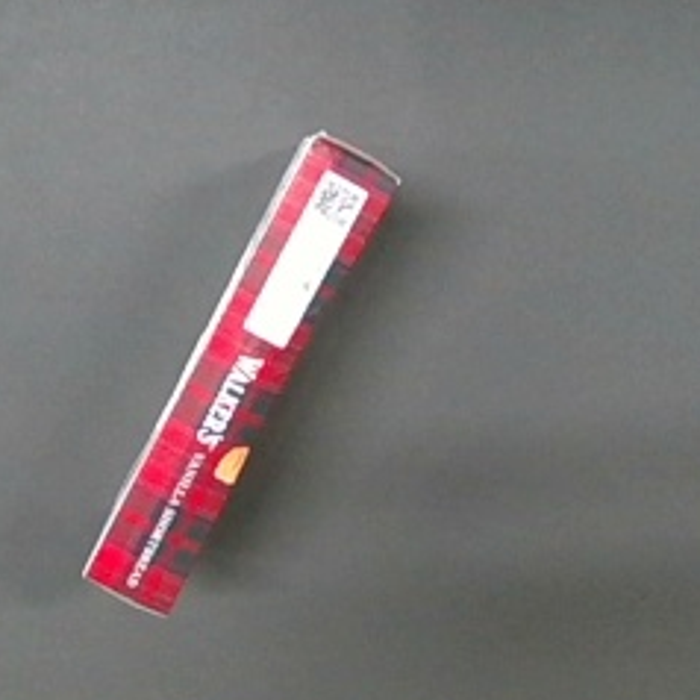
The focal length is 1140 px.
- Teleop here, how wide is the red box so I can set the jaws? Use centimeters. A rough figure will do. Digits only.
= 4
- From the image, estimate how long the red box really is. Use centimeters. A rough figure will do. Digits only.
= 22
- distance camera the red box
Use centimeters. A rough figure will do. Digits only.
= 46
